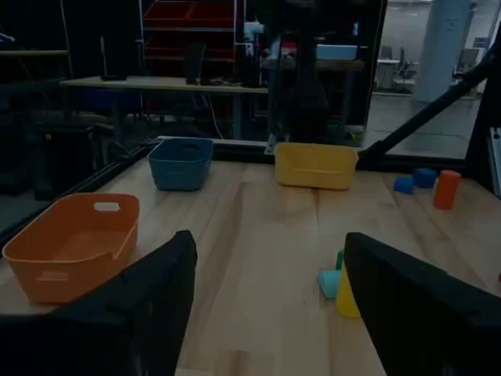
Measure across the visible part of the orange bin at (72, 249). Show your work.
True size: about 15.7 cm
Edges: (17, 278), (139, 207)
Apparent size = sqrt((139 - 17)^2 + (278 - 207)^2) = 141 px
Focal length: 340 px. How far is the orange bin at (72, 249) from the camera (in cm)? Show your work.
Distance from the camera = focal length * true size / apparent size = 340 * 15.7 / 141 = 37.9 cm
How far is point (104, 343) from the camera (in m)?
0.05
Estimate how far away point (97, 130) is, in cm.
233.0
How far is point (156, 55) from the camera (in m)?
3.17
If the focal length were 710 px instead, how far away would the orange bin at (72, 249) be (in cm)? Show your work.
Distance from the camera = focal length * true size / apparent size = 710 * 15.7 / 141 = 79.1 cm
